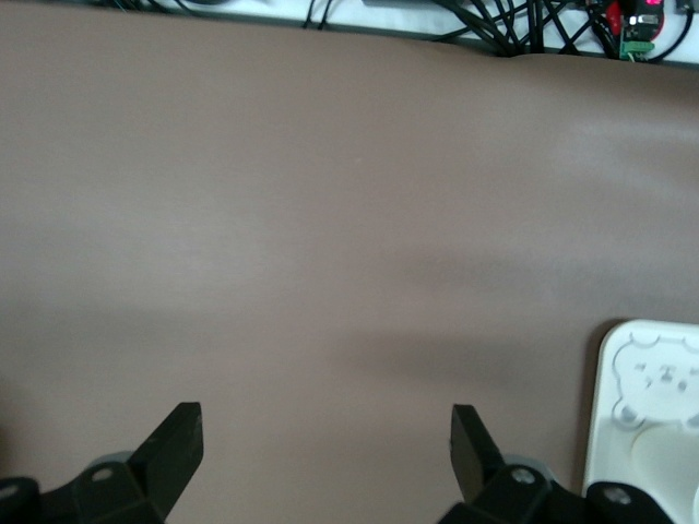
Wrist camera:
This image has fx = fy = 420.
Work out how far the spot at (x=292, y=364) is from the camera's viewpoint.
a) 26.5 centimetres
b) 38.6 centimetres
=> b)
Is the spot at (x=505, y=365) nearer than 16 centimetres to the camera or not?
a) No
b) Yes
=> a)
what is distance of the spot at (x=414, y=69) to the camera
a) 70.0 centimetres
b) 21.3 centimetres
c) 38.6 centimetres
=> c)
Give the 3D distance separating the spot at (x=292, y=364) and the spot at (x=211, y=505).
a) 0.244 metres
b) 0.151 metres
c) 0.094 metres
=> b)
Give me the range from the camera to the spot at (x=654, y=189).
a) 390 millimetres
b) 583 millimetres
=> a)
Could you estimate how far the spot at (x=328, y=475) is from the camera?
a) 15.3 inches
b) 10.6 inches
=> a)
